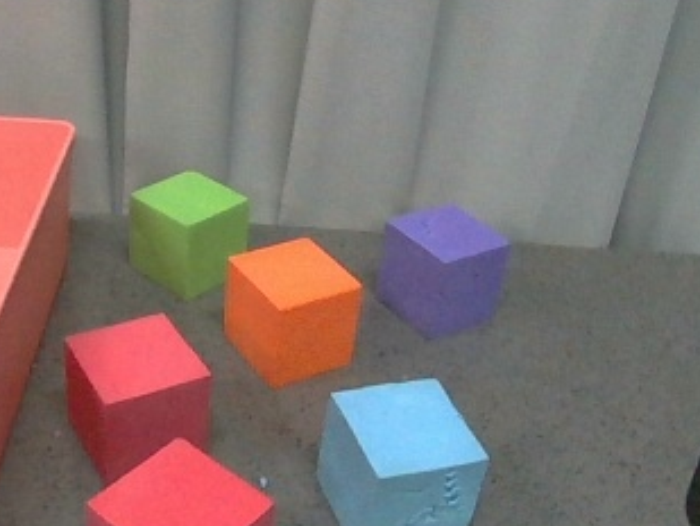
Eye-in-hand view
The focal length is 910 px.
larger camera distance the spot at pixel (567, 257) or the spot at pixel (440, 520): the spot at pixel (567, 257)
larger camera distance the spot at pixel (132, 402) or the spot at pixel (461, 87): the spot at pixel (461, 87)
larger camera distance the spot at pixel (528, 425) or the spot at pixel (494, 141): the spot at pixel (494, 141)
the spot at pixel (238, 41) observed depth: 26.2 inches
